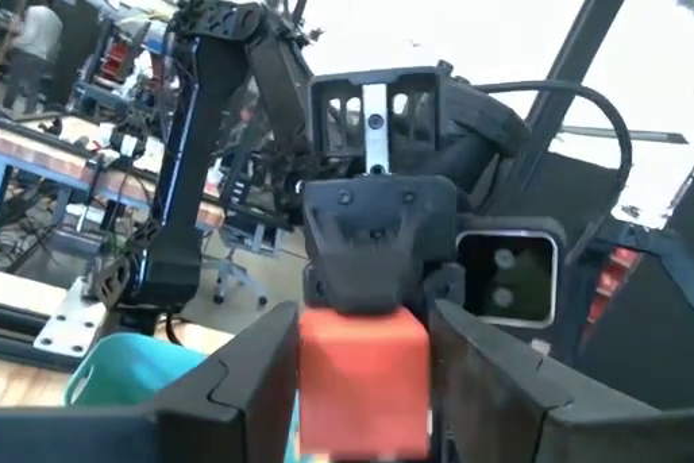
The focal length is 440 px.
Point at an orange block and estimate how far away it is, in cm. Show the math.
Position in the image: (363, 352)
Endpoints: (363, 318), (365, 458)
Span in pixels = √((365 - 363)² + (458 - 318)²) = 140 px
True span ≈ 3.1 cm
Depth = focal length · true span / span in pixels = 440 · 3.1 / 140 = 9.7 cm
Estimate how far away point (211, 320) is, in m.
2.70
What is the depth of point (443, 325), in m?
0.10
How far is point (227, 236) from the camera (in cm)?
315.8
